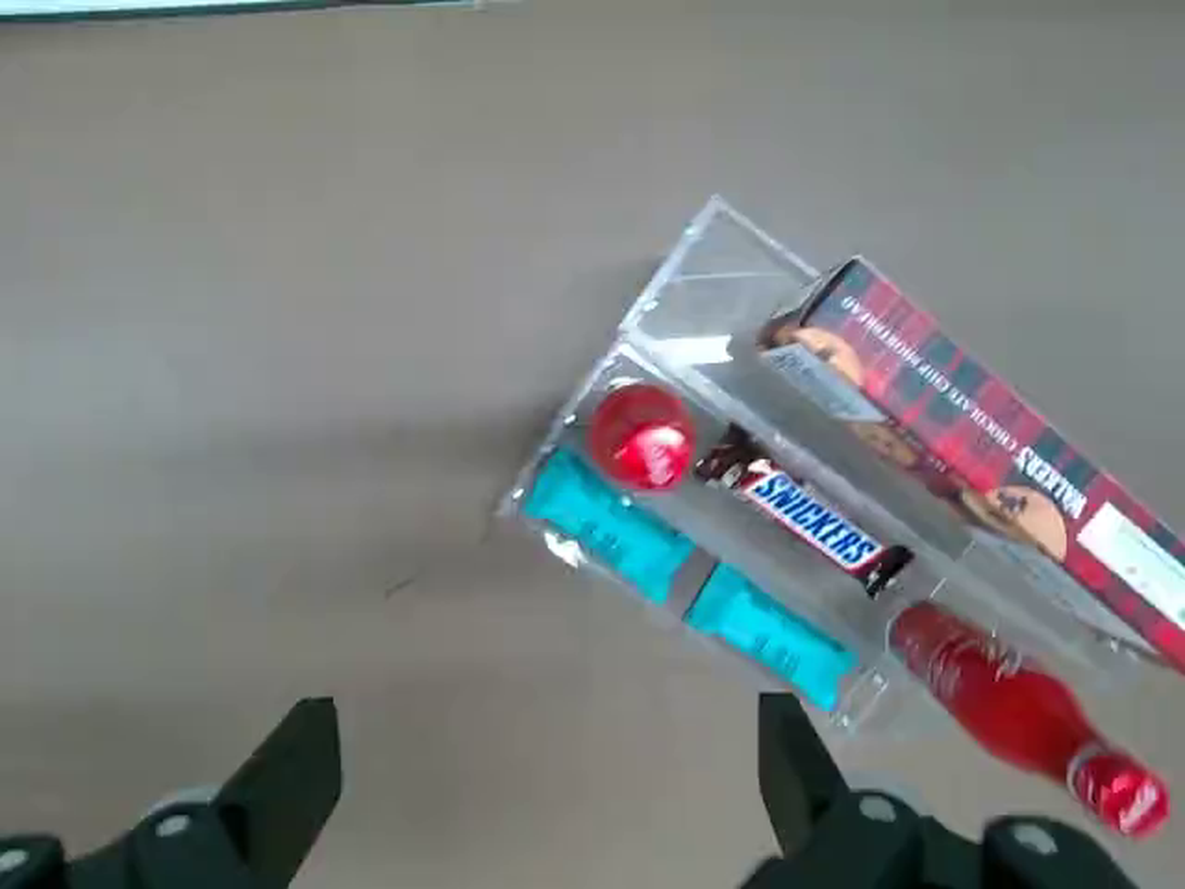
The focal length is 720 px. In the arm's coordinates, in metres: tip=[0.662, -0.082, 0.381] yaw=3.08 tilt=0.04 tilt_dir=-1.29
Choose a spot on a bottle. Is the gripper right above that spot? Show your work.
Bottle: at (1022, 713)
Spot straight below the gripper: (591, 488)
Error right in the picture ≈ 0.206 m
Error up in the picture ≈ -0.085 m
Picture right, in the arm's axes = (cos(yaw), sin(yaw)) = (cos(3.08), sin(3.08)) = (-0.998, 0.062)
Picture up, in the arm's axes = (-sin(yaw), cos(yaw)) = (-0.062, -0.998)
Move = error right · picture right + error up · picture up = 0.206 · (-0.998, 0.062) + (-0.085) · (-0.062, -0.998) = (-0.200, 0.098) m
New position = tip + move = (0.662, -0.082) + (-0.200, 0.098) = (0.462, 0.016) m
Length of the move = √((-0.200)² + 0.098²) = 0.223 m
Lined up (within 0.02 m)? 0.223 ≥ 0.02, so no
